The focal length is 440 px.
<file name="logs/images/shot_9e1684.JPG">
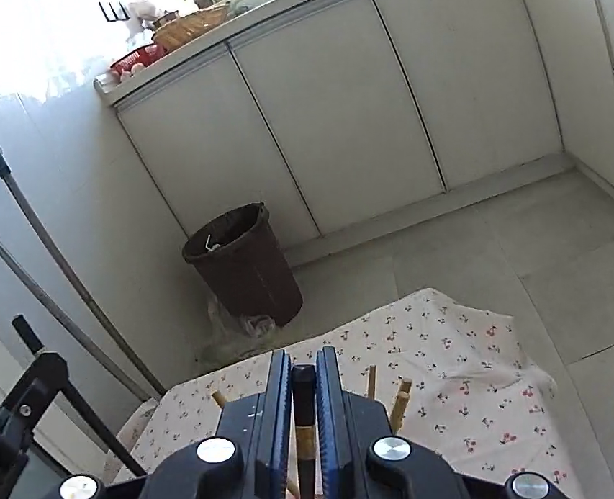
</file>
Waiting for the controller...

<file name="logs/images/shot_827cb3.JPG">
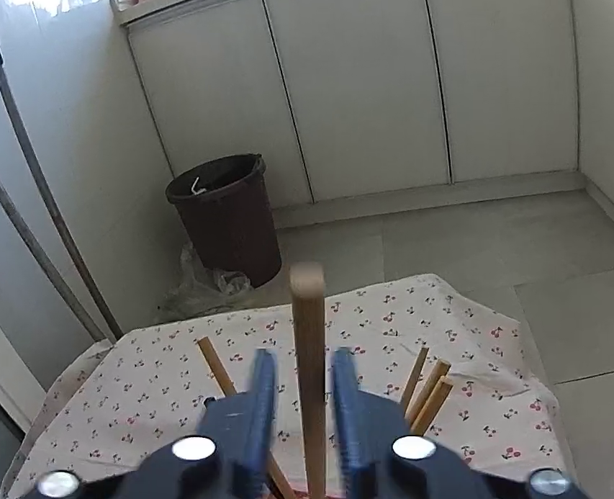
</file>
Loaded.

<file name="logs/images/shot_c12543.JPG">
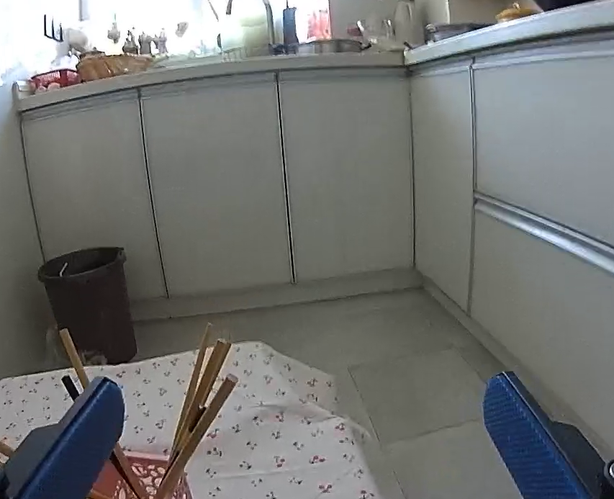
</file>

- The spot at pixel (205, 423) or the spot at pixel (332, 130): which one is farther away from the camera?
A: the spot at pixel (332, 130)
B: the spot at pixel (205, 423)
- A: the spot at pixel (332, 130)
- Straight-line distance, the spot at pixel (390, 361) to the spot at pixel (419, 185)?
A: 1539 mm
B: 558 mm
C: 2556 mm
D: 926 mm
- B: 558 mm
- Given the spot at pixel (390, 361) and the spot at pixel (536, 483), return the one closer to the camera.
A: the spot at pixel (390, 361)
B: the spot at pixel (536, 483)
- B: the spot at pixel (536, 483)
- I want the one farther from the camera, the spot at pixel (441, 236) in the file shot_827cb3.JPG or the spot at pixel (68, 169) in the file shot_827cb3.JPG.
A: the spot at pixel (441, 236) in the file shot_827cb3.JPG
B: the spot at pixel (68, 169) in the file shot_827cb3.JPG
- A: the spot at pixel (441, 236) in the file shot_827cb3.JPG
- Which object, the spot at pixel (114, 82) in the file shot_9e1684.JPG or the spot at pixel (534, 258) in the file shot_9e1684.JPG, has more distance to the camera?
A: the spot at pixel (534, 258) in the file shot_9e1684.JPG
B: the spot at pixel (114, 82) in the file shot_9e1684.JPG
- B: the spot at pixel (114, 82) in the file shot_9e1684.JPG
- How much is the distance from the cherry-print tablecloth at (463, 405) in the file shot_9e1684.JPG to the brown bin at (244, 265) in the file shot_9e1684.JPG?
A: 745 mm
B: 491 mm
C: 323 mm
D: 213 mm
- A: 745 mm
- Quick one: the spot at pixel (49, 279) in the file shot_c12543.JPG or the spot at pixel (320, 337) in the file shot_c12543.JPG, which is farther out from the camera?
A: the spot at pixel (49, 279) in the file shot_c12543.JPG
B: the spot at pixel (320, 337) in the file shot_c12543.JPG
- B: the spot at pixel (320, 337) in the file shot_c12543.JPG
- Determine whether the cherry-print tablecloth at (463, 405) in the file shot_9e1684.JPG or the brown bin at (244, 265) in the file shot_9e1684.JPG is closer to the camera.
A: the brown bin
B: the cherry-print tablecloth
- B: the cherry-print tablecloth
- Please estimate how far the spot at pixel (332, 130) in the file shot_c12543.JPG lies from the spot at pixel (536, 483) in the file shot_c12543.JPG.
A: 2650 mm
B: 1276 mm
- B: 1276 mm
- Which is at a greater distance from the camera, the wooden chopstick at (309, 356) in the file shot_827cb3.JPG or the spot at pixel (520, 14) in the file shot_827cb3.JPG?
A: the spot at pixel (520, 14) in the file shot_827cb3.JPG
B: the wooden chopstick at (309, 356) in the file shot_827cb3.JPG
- A: the spot at pixel (520, 14) in the file shot_827cb3.JPG
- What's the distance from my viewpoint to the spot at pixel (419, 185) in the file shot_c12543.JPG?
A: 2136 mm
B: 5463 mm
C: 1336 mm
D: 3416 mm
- C: 1336 mm
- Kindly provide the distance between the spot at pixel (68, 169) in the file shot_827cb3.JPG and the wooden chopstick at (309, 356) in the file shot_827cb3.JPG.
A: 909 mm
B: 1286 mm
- A: 909 mm
